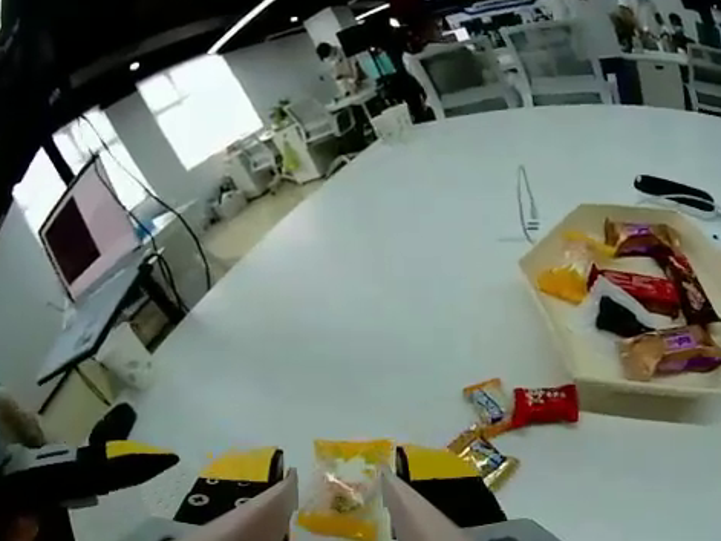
[request] Next, the distance between the spot at pixel (120,287) and the spot at pixel (270,531). (Unit: cm)
[reply] 59.1
[request] Next, the distance between the spot at pixel (115,423) and the spot at pixel (218,92). (Unit: cm)
[reply] 558.1
[request] Next, the distance between the spot at pixel (103,123) and the spot at pixel (251,299). (Unit: cm)
[reply] 484.1
